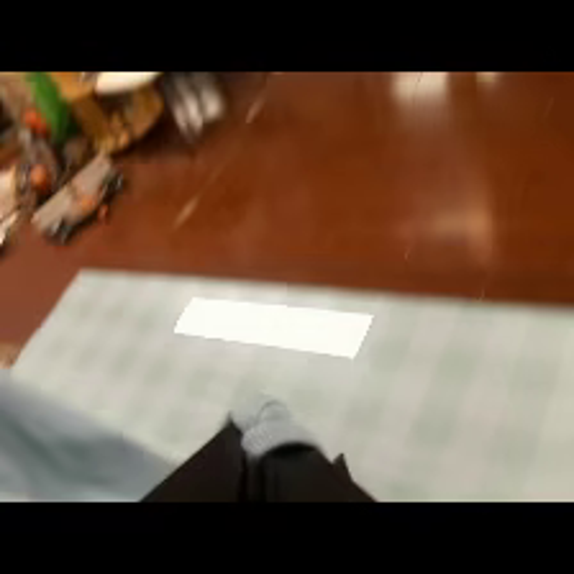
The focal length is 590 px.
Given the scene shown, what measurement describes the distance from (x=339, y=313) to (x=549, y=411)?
267 millimetres

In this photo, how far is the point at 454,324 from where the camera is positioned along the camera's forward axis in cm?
66.3

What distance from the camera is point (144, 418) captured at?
76.0 centimetres

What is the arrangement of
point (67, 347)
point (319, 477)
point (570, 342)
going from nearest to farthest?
point (319, 477), point (570, 342), point (67, 347)

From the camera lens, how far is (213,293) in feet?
2.860

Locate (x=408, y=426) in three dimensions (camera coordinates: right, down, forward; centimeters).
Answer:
(16.5, 11.0, 60.7)

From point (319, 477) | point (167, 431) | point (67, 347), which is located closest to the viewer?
point (319, 477)

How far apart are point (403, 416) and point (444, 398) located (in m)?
0.046

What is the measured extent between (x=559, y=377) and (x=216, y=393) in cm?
38.3

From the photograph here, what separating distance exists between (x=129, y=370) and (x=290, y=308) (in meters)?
0.247

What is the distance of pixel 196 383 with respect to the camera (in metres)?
0.766

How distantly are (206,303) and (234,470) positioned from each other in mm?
714

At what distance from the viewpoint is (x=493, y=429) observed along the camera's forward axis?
1.877ft

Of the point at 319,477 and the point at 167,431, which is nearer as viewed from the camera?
the point at 319,477

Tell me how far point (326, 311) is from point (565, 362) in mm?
279

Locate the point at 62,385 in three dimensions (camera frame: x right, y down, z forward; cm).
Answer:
(-27.6, 9.6, 87.0)

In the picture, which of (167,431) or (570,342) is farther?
(167,431)

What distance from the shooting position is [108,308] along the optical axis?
3.127ft

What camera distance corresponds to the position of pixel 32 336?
98.2 cm

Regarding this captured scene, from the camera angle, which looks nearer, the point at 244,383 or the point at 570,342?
the point at 570,342

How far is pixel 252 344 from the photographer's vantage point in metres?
0.772

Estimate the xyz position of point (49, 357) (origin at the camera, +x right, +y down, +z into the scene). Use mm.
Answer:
(-315, 58, 928)

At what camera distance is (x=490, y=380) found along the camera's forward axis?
60.4 centimetres
